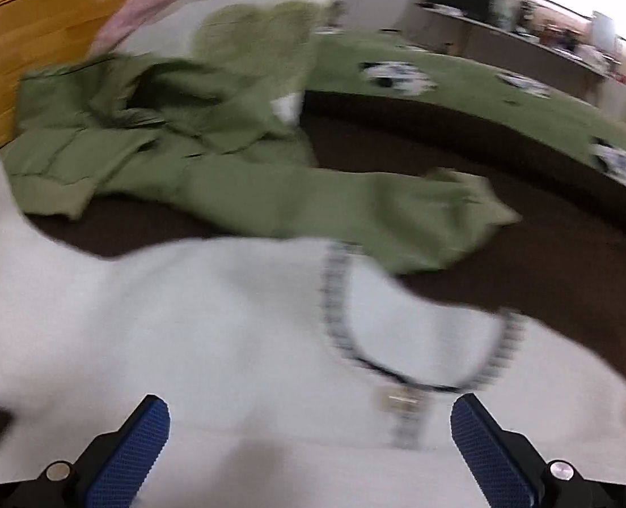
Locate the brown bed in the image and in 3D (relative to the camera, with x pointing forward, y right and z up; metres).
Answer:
(566, 284), at (0.320, 0.288, -0.024)

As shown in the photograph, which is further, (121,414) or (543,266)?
(543,266)

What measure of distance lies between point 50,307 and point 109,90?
1.386 ft

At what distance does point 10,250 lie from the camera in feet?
0.967

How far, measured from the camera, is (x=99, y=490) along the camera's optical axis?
5.4 centimetres

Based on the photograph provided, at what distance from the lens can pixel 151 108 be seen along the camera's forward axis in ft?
1.708

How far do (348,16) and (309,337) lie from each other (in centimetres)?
215.4

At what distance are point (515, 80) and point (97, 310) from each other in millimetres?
709

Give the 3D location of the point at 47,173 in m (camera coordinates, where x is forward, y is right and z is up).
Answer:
(0.377, -0.367, 0.127)

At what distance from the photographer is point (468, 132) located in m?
0.488

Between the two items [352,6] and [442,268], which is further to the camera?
[352,6]

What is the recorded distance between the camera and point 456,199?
359 mm

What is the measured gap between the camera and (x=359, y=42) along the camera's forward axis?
1.964ft

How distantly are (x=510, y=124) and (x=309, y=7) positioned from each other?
0.390 m

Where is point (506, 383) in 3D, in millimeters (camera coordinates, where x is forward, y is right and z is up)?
(218, 146, -92)

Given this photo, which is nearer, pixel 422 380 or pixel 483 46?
pixel 422 380

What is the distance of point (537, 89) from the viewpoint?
488mm

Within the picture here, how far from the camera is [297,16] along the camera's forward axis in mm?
511
